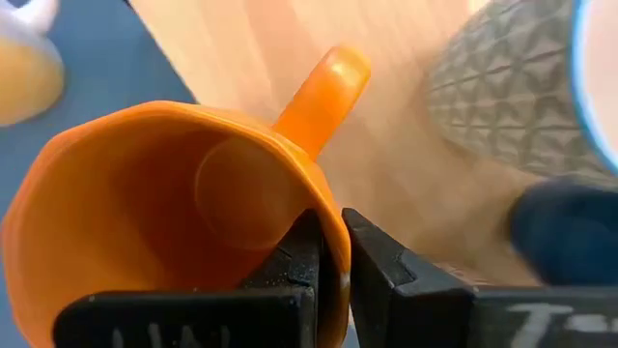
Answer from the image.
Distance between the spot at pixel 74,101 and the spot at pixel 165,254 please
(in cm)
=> Roughly 15.5 centimeters
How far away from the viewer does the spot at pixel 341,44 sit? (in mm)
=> Roughly 171 millimeters
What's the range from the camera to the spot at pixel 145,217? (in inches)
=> Roughly 4.8 inches
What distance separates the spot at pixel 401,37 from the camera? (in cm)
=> Roughly 17.3 centimeters
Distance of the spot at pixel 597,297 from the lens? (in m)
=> Roughly 0.035 meters
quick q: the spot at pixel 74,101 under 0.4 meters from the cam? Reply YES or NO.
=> YES
